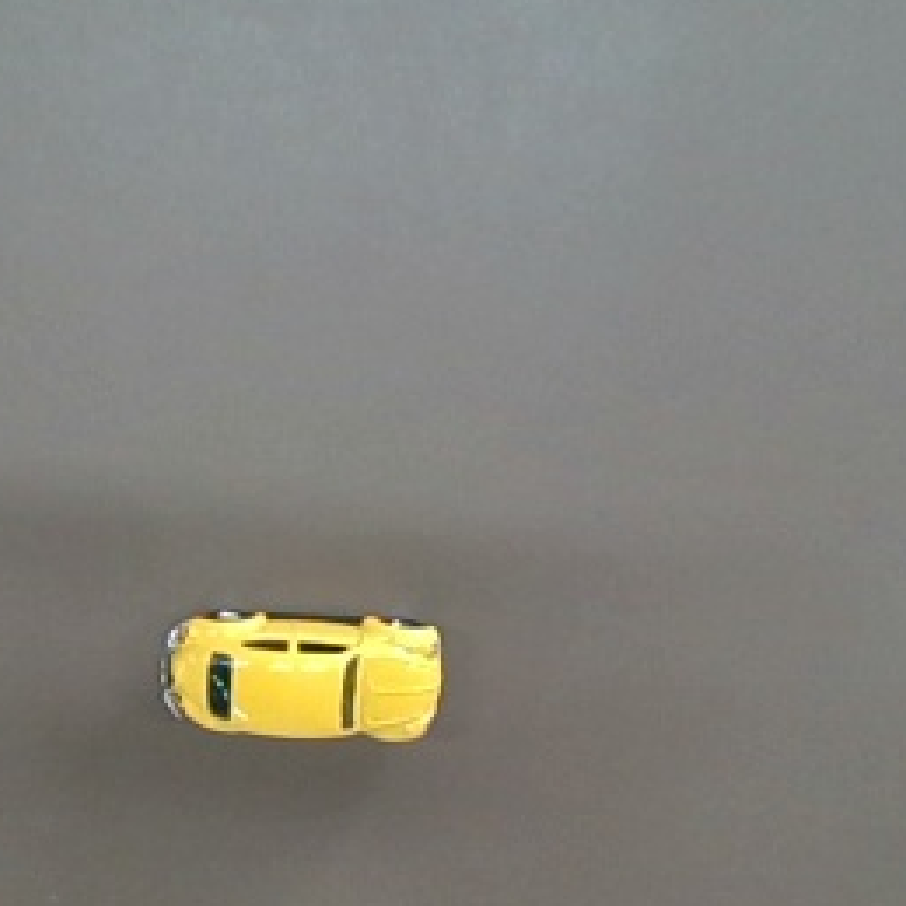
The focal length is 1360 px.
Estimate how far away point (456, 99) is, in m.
0.501
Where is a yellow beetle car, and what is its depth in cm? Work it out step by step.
Position in the image: (239, 673)
Opposite edges: (162, 670), (438, 681)
Size in the image = sqrt((438 - 162)^2 + (681 - 670)^2) = 276 px
True size: about 10.9 cm
Distance from the camera = focal length * true size / size in the image = 1360 * 10.9 / 276 = 53.7 cm
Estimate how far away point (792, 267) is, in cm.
51.7
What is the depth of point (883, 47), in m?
0.498
